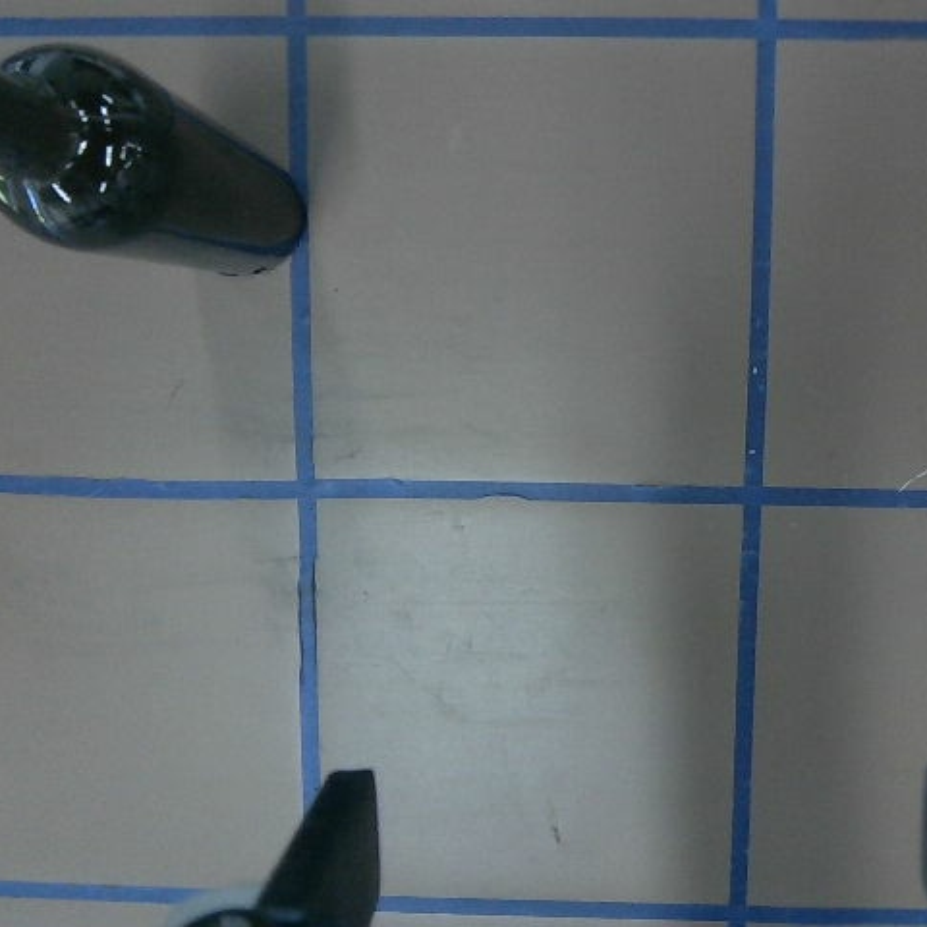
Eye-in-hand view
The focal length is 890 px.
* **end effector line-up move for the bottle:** Left by 17.3 cm / up by 14.4 cm
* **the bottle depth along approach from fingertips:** 15.8 cm
